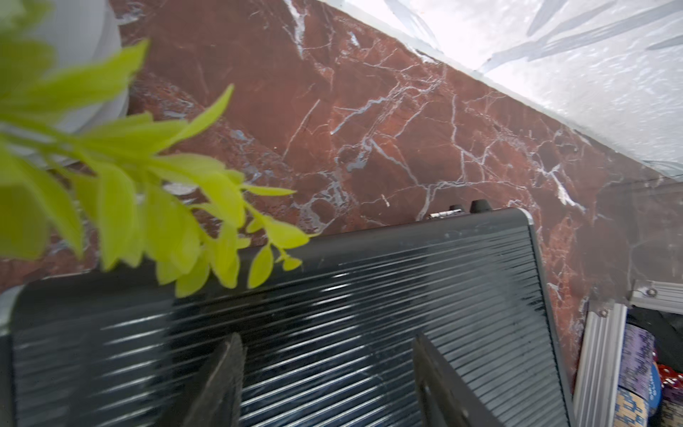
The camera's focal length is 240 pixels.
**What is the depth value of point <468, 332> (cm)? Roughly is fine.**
Roughly 15 centimetres.

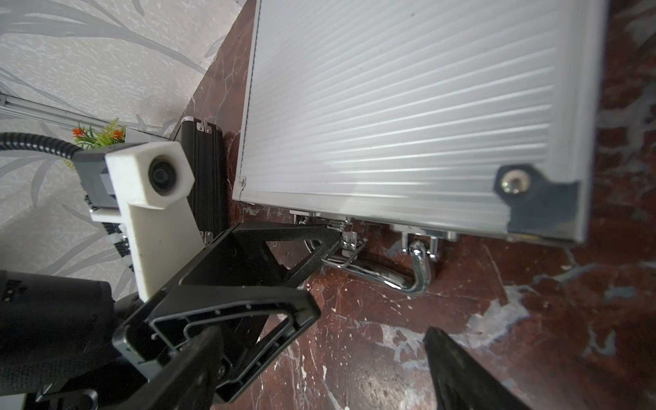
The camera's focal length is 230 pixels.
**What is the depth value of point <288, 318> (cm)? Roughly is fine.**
Roughly 11 centimetres.

